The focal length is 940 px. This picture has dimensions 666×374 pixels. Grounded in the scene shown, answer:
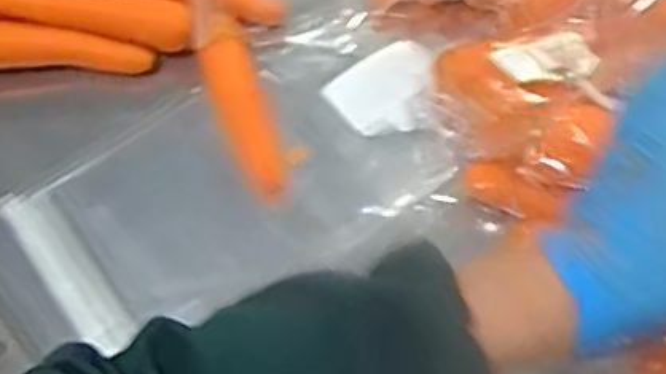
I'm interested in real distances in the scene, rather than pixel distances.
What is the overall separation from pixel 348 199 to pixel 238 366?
313mm

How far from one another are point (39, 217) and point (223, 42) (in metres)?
0.185

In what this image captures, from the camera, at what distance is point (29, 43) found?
0.771 m

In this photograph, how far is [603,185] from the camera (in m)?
0.413

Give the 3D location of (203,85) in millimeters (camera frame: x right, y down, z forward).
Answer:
(-101, -80, 747)

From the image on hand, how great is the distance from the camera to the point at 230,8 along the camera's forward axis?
2.349 ft

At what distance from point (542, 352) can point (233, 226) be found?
34.6 cm

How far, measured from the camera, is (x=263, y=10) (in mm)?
726

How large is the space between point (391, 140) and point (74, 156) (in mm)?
241

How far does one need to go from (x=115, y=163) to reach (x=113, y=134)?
0.025m

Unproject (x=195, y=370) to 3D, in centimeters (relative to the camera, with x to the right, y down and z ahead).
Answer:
(-5.5, 7.4, 39.4)

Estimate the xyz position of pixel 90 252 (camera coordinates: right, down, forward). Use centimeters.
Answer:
(-17.6, 4.7, 71.1)

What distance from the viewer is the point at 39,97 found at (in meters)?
0.767

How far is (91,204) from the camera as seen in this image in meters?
0.718

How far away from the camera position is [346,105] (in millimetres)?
719

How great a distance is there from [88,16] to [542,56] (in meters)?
0.361

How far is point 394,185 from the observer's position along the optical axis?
2.271ft

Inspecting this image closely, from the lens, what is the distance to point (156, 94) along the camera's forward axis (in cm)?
75.4

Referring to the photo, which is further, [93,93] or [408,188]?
[93,93]

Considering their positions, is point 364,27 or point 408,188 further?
point 364,27
